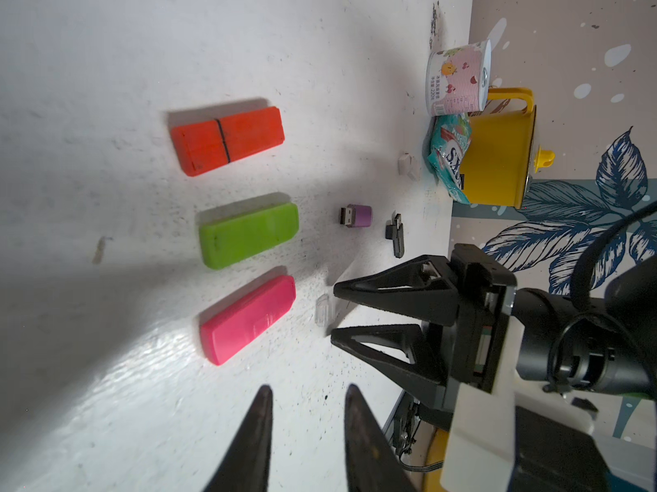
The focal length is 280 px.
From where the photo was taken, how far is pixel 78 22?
7.0cm

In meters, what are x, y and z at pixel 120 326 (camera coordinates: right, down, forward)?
(-0.071, 0.026, 0.089)

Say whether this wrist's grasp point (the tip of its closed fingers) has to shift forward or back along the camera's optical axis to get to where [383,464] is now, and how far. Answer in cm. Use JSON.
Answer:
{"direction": "back", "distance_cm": 3.1}

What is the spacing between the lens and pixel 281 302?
0.489ft

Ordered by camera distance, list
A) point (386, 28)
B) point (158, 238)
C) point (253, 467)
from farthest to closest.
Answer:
point (386, 28) > point (158, 238) > point (253, 467)

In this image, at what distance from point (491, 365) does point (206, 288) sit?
0.167 metres

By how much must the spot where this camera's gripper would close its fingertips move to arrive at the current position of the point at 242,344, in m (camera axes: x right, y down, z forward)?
(-0.034, -0.005, 0.032)

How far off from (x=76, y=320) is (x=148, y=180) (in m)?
0.046

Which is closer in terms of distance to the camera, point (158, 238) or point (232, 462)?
point (232, 462)

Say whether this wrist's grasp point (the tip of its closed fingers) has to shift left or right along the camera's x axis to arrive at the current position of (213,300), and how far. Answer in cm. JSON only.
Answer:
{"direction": "left", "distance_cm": 4.5}

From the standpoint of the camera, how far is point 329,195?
195mm

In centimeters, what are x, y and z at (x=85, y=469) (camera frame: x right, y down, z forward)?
(-8.0, 6.9, 8.6)

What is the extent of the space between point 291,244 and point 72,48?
117mm

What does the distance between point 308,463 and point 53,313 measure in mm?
208

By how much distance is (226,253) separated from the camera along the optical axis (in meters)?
0.114

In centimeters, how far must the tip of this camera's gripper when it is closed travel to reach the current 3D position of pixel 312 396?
12.7

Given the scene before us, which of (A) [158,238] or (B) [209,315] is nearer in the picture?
(A) [158,238]

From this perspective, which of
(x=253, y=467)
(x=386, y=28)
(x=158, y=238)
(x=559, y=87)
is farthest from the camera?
(x=559, y=87)

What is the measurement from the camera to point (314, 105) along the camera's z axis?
167mm

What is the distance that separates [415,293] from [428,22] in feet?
1.097

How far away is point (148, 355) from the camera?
9.9 cm

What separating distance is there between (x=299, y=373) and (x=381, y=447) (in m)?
0.130

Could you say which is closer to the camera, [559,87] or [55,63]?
[55,63]

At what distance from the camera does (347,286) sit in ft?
0.662

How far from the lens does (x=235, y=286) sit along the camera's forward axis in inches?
5.17

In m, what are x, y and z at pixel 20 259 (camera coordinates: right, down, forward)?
(-0.081, 0.003, 0.066)

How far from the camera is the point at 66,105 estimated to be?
7.0cm
